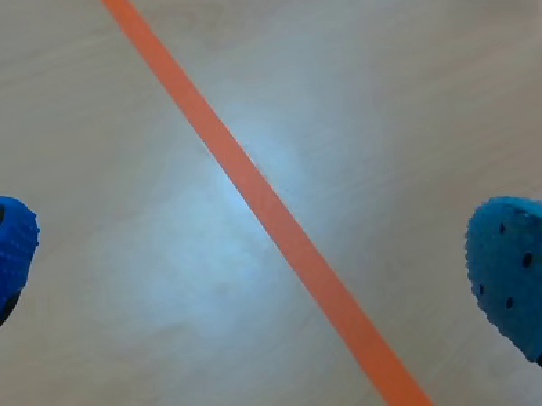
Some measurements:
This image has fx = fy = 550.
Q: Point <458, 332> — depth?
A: Roughly 12.2 inches
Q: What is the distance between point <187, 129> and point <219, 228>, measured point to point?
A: Roughly 3.0 inches
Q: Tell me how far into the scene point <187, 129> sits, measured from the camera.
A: Roughly 14.1 inches
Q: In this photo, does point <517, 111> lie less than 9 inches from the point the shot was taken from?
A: No
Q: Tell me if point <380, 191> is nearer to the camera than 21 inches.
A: Yes
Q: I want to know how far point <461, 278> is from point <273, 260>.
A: Roughly 4.2 inches
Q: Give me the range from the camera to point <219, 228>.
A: Roughly 12.8 inches
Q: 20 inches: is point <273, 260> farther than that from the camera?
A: No
